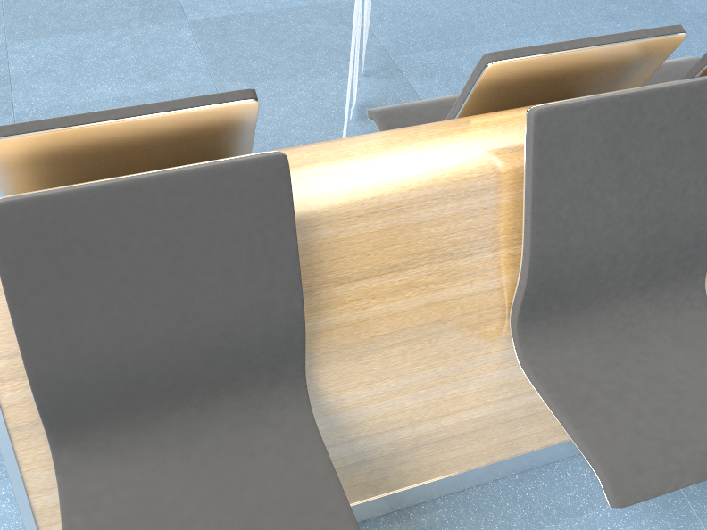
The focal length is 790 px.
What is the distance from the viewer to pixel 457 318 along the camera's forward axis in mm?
1691

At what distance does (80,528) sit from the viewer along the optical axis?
54.2 inches

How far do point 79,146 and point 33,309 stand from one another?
0.32 metres

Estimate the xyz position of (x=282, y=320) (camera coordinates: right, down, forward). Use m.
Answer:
(-0.13, 0.10, 1.45)

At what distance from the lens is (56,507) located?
1539 millimetres

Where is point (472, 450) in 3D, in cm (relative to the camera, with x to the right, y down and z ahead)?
(28, 43, 187)

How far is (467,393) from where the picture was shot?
1.79 m

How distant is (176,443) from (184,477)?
7 centimetres

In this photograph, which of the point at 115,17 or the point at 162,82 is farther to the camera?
the point at 115,17

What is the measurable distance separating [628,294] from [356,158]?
719 mm

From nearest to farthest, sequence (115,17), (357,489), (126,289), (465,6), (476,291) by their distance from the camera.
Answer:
(126,289) < (476,291) < (357,489) < (115,17) < (465,6)

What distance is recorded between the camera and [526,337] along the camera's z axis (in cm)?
172

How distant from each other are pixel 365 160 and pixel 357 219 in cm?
12

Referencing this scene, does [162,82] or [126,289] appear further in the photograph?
[162,82]

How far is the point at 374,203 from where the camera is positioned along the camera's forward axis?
1501mm

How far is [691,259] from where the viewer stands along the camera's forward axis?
1.79 metres

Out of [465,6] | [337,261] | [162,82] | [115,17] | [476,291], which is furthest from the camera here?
[465,6]

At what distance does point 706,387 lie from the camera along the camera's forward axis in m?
1.68

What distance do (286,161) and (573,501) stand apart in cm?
113

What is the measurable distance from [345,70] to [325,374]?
5.94 feet

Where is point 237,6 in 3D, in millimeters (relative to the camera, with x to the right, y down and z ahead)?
(-509, -1137, 3431)

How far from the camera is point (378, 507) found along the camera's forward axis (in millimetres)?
1840

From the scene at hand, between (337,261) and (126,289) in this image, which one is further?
(337,261)
